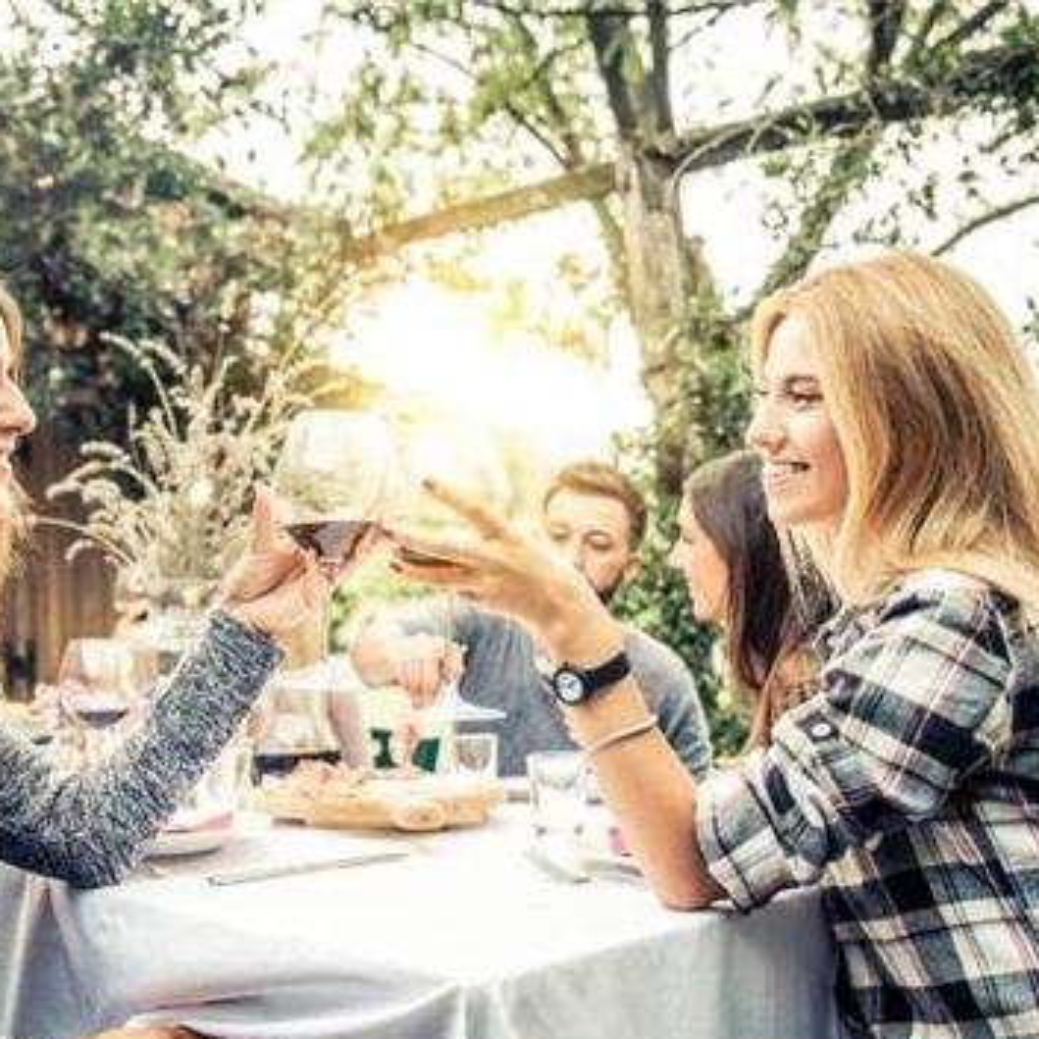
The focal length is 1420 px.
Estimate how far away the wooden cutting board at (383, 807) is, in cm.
178.4
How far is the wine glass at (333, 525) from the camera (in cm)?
155.1
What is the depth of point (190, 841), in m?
1.636
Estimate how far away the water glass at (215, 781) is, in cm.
182.3
